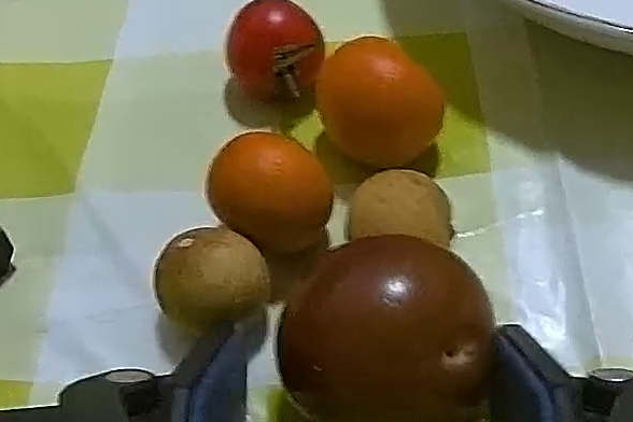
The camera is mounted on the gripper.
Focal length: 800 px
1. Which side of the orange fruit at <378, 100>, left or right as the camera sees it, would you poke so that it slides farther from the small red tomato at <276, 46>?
Left
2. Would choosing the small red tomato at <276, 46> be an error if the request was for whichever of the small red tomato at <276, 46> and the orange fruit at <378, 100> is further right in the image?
Yes
